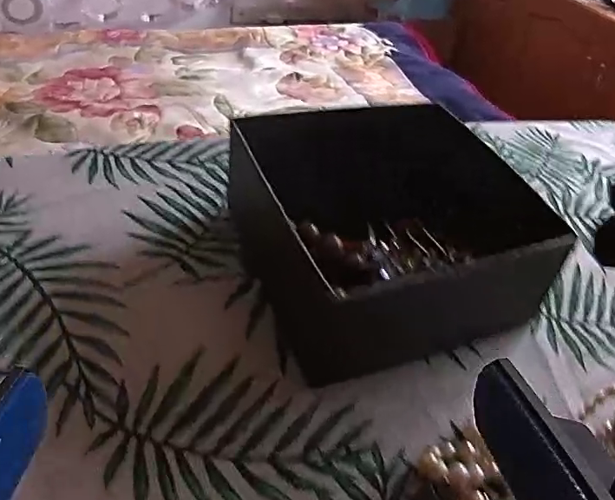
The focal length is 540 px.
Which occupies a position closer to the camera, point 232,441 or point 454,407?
point 232,441

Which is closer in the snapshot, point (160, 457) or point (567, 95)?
point (160, 457)

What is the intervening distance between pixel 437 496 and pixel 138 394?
12.3 cm

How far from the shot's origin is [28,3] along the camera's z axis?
5.394ft

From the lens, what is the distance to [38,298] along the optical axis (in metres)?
0.228

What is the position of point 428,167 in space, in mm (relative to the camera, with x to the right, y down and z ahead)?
(73, -48, 309)

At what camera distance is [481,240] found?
0.279 metres

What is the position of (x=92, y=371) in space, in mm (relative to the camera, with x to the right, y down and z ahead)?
(-88, 51, 205)

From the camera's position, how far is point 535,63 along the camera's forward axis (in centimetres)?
157.9

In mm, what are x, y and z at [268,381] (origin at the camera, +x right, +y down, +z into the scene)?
(-16, 54, 215)

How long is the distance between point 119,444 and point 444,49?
199.2 centimetres

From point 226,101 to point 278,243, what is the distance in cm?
88.1

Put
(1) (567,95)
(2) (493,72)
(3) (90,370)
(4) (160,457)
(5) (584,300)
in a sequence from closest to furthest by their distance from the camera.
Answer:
(4) (160,457)
(3) (90,370)
(5) (584,300)
(1) (567,95)
(2) (493,72)

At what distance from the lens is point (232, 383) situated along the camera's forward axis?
0.696 feet

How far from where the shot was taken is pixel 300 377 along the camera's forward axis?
219mm

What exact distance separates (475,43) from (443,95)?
799 millimetres

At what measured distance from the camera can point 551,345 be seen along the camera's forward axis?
247mm

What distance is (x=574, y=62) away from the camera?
4.676 ft

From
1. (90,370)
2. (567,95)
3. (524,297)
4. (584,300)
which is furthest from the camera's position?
(567,95)

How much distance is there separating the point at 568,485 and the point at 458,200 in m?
0.232

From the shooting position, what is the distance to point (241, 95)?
1.070m

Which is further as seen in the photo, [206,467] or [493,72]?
[493,72]

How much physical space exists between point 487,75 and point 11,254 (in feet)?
6.104
